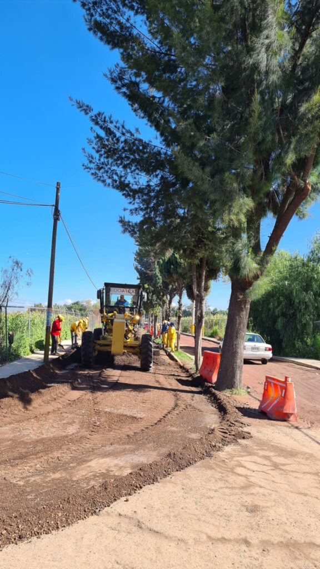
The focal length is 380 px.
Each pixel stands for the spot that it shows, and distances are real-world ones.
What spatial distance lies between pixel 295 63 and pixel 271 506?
897 centimetres

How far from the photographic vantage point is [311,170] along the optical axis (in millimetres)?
9469

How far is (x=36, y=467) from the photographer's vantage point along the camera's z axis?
183 inches

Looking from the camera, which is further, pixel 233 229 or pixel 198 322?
pixel 198 322

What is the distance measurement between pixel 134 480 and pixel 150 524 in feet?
2.79

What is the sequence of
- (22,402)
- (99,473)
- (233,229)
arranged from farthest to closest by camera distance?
(233,229)
(22,402)
(99,473)

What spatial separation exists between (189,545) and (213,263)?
36.5ft

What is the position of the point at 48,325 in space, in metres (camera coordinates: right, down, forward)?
(-4.19, 1.54, 14.45)

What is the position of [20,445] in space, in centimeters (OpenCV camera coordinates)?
(-199, 229, 547)

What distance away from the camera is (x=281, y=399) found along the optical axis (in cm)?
759

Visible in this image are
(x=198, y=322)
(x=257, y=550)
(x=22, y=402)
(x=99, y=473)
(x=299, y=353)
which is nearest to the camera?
(x=257, y=550)

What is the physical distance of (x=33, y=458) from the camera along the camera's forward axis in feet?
16.3

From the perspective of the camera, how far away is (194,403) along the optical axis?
8.68 metres

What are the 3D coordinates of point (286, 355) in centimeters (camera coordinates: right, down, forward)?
(755, 427, 2297)

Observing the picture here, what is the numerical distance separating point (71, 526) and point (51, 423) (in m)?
3.55

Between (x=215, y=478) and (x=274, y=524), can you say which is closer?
(x=274, y=524)

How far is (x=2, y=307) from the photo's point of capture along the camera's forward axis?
534 inches

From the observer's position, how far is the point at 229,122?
873 cm

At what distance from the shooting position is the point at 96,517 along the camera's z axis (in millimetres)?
3498

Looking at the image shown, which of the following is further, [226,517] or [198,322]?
[198,322]

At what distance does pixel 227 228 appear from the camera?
10055mm

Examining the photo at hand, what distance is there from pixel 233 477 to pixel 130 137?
29.2 feet

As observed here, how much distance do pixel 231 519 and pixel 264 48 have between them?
820 cm
